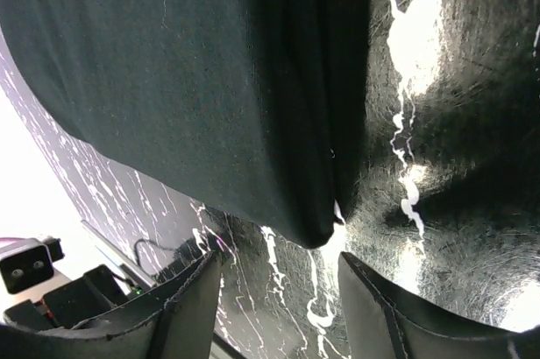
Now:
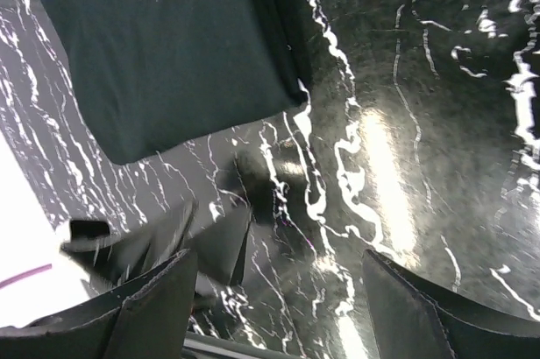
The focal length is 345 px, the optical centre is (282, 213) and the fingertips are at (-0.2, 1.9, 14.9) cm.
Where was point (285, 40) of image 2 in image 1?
[327, 142]
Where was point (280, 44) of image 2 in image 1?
[313, 153]
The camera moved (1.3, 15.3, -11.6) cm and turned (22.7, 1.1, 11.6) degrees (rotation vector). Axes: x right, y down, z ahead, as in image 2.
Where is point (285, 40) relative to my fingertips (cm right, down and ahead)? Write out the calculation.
In image 1: (327, 142)
Lens distortion: small
Corrected for the turn = (327, 142) rotated by (-22.7, -1.1, -11.6) degrees = (319, 273)
Disparity in y = 273 - 40 = 233 px
Pixels from centre = 273 - 213 = 60 px
Depth = (focal length · move down - pixels from centre · move ahead) / disparity = (345 · 15.3 - 60 · (-11.6)) / 233 = (5278.5 - (-696)) / 233 = 5974.5 / 233 = 25.6 cm
Right of the camera ≈ 0.2 cm
Down from the camera ≈ -13.0 cm
From the fingertips = (right, down, depth) - fingertips = (0.2, -13.0, 25.6) - (-0.2, 1.9, 14.9) = (0.4, -14.9, 10.7) cm
Is that point where the fingertips would close? no
